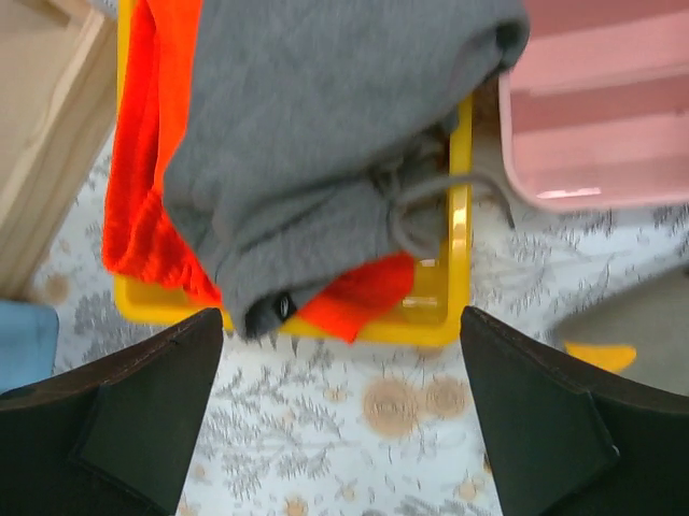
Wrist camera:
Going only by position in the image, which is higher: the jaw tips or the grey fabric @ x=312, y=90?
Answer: The grey fabric @ x=312, y=90 is higher in the image.
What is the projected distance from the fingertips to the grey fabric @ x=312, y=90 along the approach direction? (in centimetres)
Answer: Around 9.7 centimetres to go.
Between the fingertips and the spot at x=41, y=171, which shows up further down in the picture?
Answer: The fingertips are further down in the picture.
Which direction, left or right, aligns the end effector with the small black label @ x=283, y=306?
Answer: Left, judging by the image.
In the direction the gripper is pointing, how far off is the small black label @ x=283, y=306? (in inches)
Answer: Roughly 2.2 inches ahead of the tips.
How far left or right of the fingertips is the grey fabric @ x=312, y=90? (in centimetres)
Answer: Best guess: 1.3 centimetres to the left.
